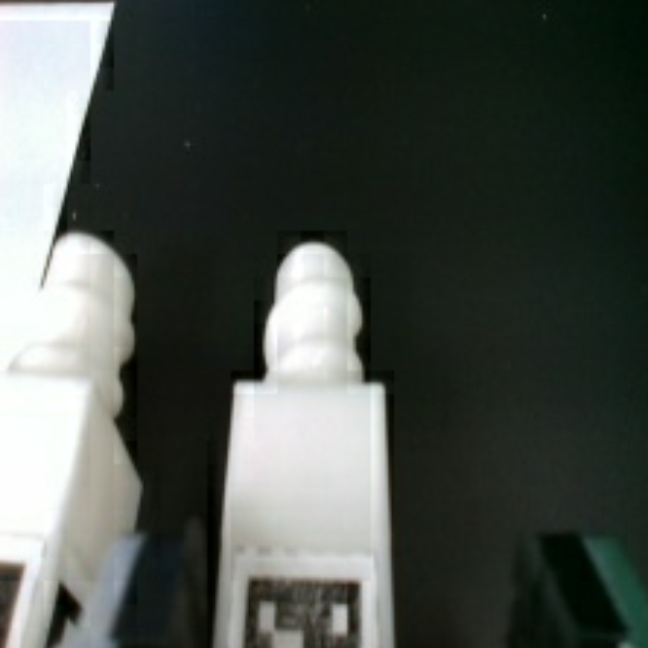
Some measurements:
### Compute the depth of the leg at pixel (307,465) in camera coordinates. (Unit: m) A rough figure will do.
0.09 m

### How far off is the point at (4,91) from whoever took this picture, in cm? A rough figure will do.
16 cm

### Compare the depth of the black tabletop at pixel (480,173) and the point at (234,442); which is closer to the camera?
the point at (234,442)

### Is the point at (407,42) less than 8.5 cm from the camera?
no

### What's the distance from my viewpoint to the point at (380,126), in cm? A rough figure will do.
16 cm

